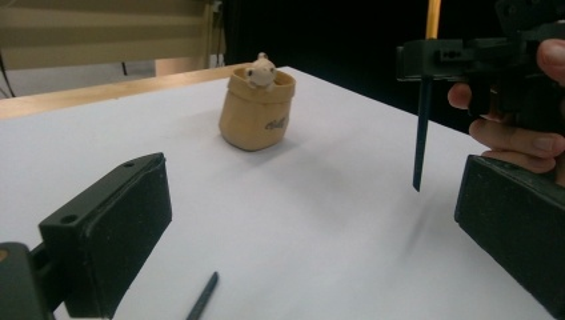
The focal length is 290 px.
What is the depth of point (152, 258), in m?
0.197
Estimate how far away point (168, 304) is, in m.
0.173
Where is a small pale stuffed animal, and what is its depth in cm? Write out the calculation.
Position in the image: (261, 71)
Endpoints: (258, 85), (263, 54)
Size in pixels = √((263 − 258)² + (85 − 54)²) = 31 px
Physical size ≈ 3.3 cm
Distance = focal length × physical size ÷ size in pixels = 290 × 3.3 ÷ 31 = 30.9 cm
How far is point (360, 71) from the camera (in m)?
0.914
